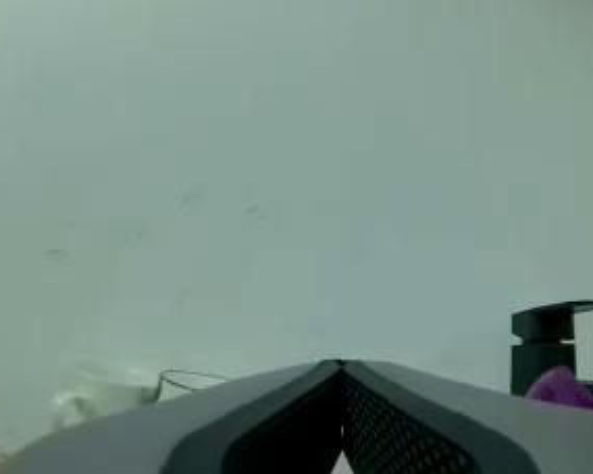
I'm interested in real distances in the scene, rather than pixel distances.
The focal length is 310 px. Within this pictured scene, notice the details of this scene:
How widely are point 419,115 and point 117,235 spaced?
365 millimetres

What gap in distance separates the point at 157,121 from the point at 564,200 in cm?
51.2

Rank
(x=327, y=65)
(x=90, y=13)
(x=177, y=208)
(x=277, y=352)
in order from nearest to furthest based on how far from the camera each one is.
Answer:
(x=277, y=352)
(x=177, y=208)
(x=327, y=65)
(x=90, y=13)

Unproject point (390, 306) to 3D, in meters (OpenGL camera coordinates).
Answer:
(0.085, -0.066, -0.279)

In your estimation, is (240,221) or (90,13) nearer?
(240,221)

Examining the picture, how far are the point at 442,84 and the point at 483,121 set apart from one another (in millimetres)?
77

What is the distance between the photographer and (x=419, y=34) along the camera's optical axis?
398 mm

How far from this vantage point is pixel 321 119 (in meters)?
0.345

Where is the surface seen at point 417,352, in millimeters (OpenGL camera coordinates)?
(107, -107, -266)

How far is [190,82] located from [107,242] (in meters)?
0.217

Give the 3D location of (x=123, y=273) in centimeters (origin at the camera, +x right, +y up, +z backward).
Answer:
(-16.7, -3.6, -29.1)

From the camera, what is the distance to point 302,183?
1.048 ft

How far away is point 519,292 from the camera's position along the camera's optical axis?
0.914 feet

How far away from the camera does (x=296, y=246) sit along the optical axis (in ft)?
0.980

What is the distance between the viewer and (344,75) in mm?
367

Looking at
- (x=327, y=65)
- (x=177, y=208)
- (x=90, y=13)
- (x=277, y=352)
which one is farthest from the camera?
(x=90, y=13)

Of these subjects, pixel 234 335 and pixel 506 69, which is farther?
pixel 506 69

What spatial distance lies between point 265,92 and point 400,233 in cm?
23.2

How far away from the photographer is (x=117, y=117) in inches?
13.83

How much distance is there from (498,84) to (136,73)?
51.0 cm

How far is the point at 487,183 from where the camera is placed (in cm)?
31.7

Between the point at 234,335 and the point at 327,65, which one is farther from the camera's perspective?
the point at 327,65

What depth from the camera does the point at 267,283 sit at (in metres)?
0.288
